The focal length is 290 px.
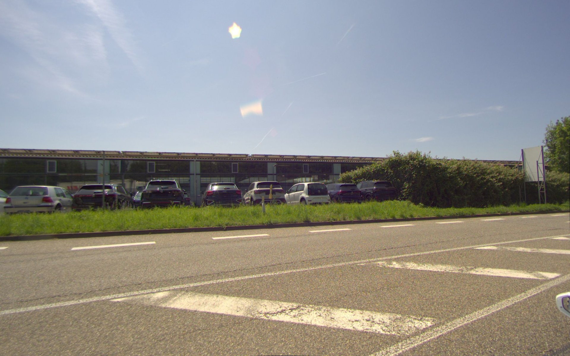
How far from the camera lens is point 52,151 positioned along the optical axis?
79.0 feet

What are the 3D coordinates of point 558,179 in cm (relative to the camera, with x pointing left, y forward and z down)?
(-2146, 2313, -8)

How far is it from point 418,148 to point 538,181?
12020 millimetres

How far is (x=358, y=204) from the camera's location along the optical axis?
1323cm

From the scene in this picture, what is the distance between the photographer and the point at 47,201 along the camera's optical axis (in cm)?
1191

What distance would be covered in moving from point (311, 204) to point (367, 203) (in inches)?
111

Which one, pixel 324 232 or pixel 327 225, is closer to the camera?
pixel 324 232

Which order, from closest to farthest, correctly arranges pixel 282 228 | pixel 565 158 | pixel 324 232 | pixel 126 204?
pixel 324 232 → pixel 282 228 → pixel 126 204 → pixel 565 158

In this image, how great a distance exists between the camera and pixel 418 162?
17.4 metres

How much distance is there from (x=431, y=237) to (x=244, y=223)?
551cm

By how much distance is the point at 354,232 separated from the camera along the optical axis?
8191 mm

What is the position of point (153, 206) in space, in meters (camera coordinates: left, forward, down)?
(4.95, 10.86, 0.93)

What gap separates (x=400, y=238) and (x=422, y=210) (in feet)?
22.0

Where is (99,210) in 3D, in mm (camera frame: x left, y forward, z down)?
(6215, 9697, 966)

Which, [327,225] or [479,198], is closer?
[327,225]

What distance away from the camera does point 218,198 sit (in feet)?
44.2

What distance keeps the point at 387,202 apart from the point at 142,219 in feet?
35.7

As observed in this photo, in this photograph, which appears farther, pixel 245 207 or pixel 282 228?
pixel 245 207

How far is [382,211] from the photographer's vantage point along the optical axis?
1248cm

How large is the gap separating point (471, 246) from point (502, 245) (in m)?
0.82

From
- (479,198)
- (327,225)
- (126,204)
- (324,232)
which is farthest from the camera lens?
(479,198)

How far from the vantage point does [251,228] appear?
8966 mm

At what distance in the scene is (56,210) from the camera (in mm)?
9722
